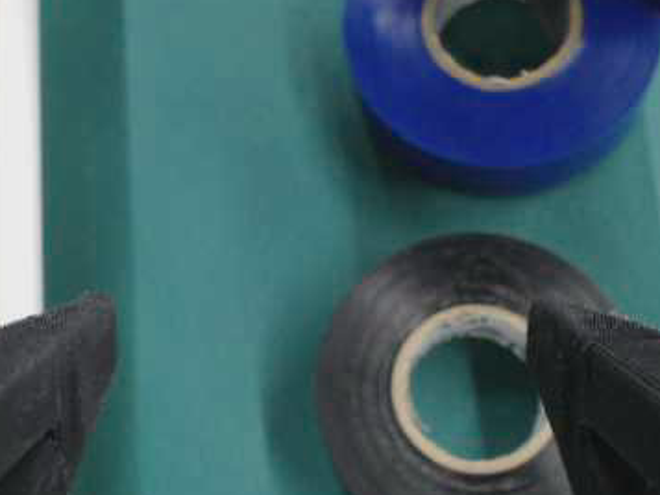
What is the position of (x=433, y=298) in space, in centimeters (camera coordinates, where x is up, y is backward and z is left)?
(-1.1, -26.2, -2.3)

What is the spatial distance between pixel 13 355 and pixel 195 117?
0.569 feet

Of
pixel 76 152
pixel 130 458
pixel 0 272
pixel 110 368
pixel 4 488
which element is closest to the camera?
pixel 4 488

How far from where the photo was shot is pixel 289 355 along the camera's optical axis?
27.7 centimetres

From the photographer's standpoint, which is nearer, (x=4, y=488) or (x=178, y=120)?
(x=4, y=488)

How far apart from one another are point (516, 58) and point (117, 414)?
0.433ft

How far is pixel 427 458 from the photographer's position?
25.1 centimetres

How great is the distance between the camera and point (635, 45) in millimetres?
269

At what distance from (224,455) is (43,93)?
104 millimetres

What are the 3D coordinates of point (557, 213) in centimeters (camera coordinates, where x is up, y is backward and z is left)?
(0.8, -28.8, -5.5)

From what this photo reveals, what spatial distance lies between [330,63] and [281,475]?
4.14 inches

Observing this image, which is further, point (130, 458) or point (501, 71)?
point (501, 71)

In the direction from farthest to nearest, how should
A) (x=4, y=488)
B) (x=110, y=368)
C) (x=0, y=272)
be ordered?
(x=0, y=272)
(x=110, y=368)
(x=4, y=488)

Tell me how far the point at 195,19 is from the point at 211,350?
8.8 cm

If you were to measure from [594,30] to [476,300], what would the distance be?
0.222 feet

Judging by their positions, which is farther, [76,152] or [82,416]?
[76,152]

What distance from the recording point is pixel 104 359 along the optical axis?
0.163 metres

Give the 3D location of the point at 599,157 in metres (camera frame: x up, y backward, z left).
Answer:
(0.021, -0.284, -0.064)

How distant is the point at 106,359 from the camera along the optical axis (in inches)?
6.47

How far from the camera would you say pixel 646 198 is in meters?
0.289

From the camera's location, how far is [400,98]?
27.7 centimetres

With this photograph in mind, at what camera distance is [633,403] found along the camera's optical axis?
125mm

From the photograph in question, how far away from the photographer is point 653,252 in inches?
11.20
